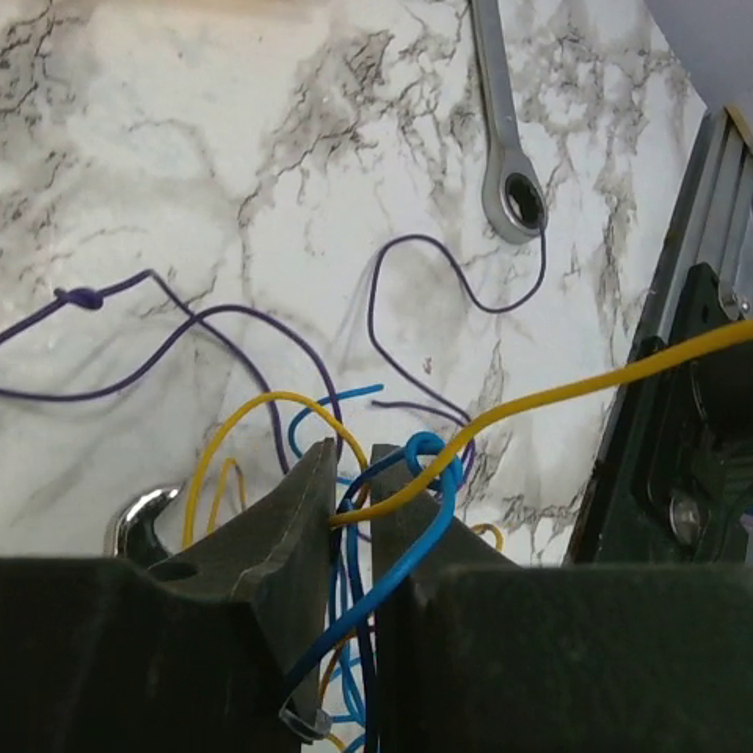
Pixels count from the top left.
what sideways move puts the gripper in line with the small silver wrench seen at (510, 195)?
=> Right by 6.9 cm.
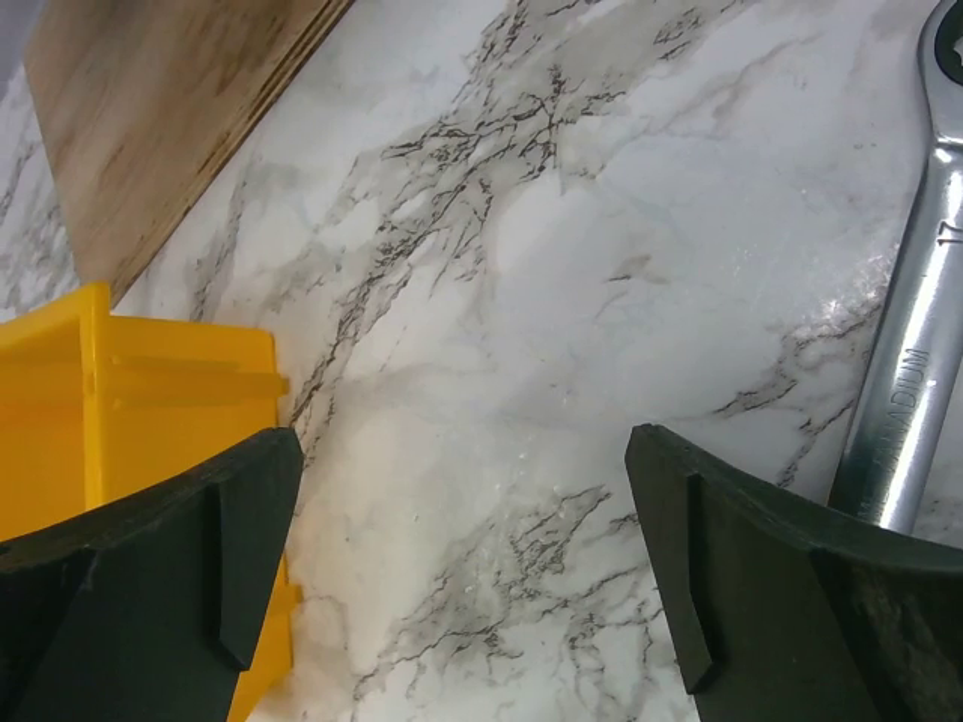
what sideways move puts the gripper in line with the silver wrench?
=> Right by 10.6 cm.
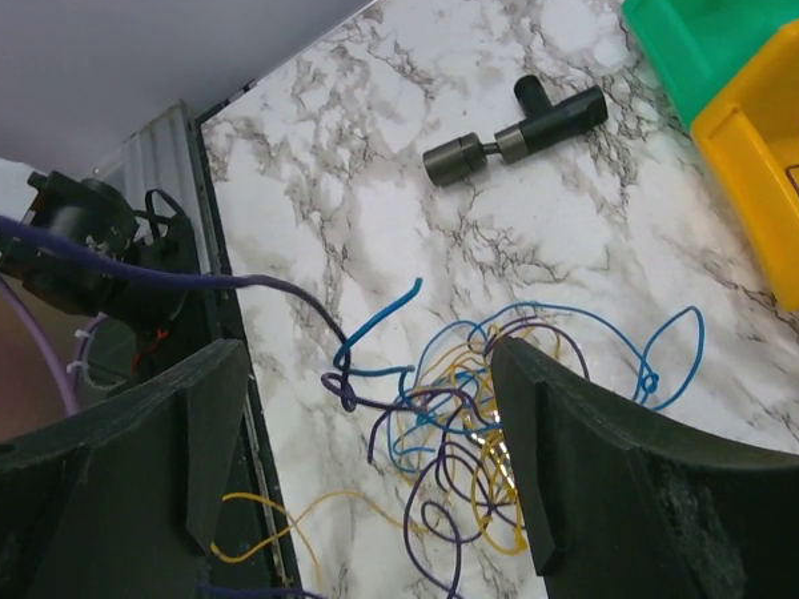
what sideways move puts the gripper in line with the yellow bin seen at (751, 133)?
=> Right by 19.2 cm.
